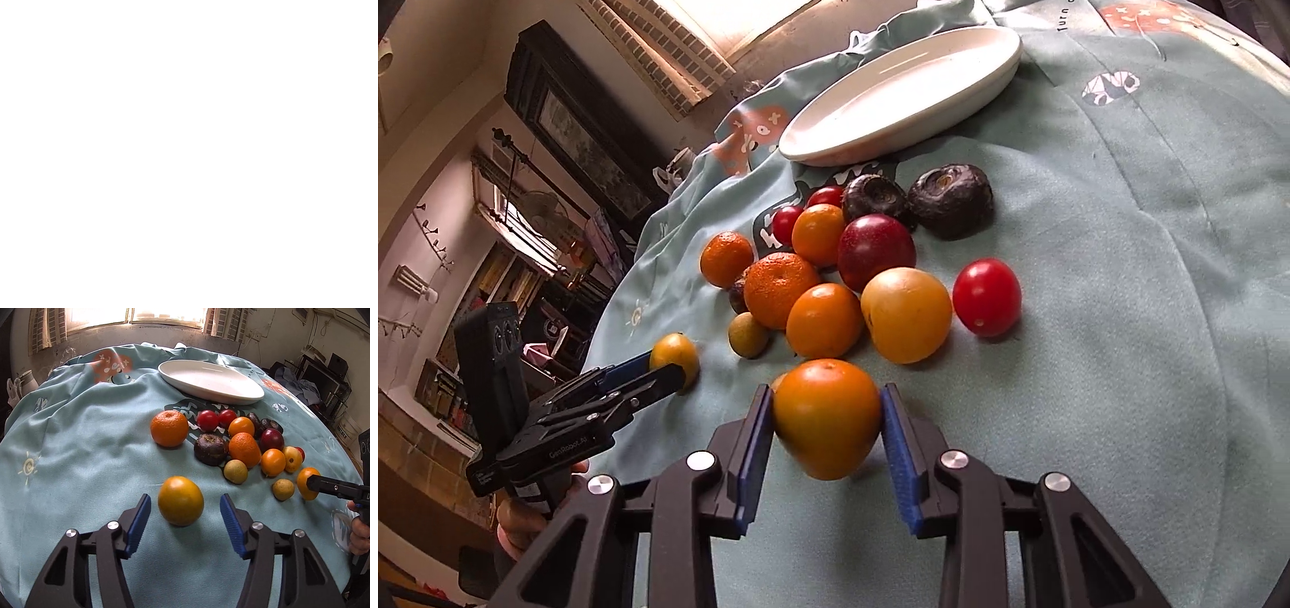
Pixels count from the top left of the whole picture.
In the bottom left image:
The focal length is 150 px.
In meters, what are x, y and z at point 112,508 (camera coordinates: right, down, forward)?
(-0.067, 0.047, 0.122)

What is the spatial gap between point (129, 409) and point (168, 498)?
167mm

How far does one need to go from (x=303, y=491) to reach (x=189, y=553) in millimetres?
151

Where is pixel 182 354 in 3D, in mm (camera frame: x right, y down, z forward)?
(-8, -335, 406)

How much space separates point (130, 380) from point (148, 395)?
0.089m

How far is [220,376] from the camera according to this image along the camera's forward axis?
1.283 ft

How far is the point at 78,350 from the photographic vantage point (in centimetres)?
67.3

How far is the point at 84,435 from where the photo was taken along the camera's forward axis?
16.8 centimetres

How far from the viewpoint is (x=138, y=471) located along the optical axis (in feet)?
0.503

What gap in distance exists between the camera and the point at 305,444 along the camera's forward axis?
0.766 feet

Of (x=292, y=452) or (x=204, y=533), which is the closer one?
(x=204, y=533)

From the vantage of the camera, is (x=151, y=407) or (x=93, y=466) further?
(x=151, y=407)

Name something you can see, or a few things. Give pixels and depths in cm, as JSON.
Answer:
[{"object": "cloth-covered table", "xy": [87, 449], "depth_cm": 15.7}, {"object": "yellow-orange fruit", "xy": [180, 501], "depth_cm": 10.9}, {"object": "empty white oval plate", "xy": [211, 382], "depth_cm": 34.4}]

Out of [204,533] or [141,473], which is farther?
[141,473]

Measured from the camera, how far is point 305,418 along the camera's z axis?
0.315m

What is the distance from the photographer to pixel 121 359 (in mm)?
300

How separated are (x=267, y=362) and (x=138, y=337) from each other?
1201 millimetres

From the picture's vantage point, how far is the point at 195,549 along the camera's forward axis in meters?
0.112
